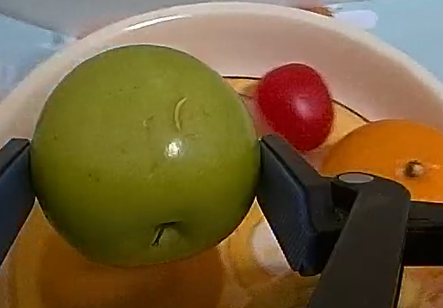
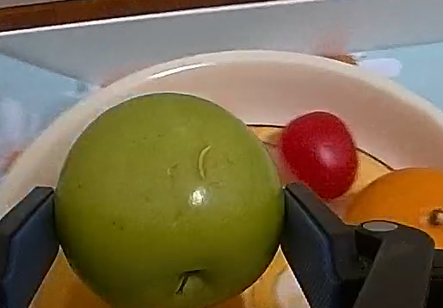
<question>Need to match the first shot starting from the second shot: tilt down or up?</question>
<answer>down</answer>
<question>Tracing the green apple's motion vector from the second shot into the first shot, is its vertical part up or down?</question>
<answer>up</answer>
